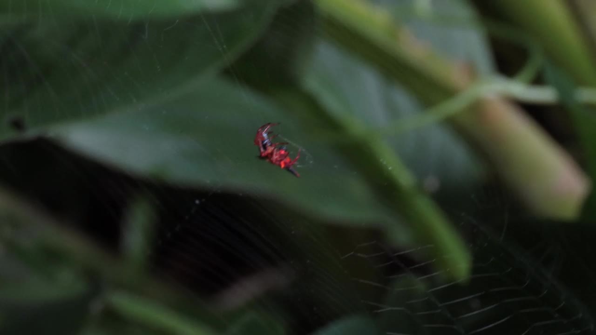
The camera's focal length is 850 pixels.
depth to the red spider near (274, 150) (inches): 5
